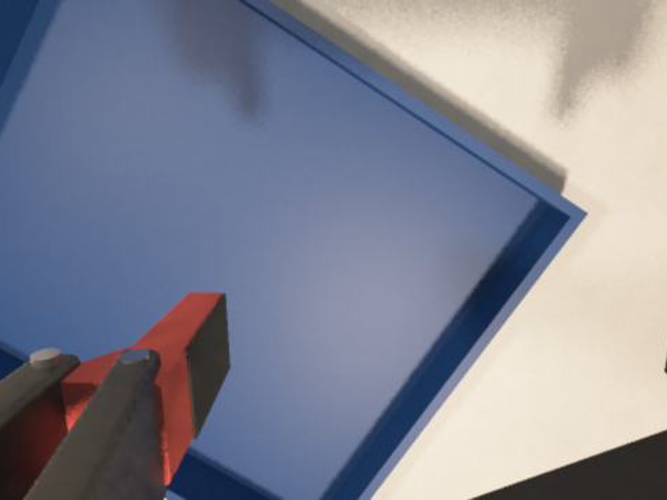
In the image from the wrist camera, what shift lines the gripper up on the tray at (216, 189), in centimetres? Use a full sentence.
8.7 cm to the left and 1.4 cm up should do it.
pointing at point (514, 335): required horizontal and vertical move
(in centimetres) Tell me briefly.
Just 5.6 cm to the right and 5.8 cm down.
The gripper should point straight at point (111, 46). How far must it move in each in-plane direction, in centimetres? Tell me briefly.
Go 13.0 cm to the left and 7.7 cm up.
